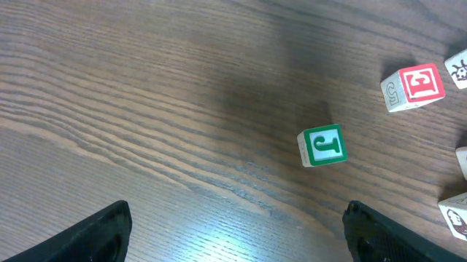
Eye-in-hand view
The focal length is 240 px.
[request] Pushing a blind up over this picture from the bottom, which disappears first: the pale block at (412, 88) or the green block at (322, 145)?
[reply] the green block
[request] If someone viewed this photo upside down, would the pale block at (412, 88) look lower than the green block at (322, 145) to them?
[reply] yes
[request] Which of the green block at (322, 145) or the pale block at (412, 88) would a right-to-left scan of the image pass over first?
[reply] the pale block
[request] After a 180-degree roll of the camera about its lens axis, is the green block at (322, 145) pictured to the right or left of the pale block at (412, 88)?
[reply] right
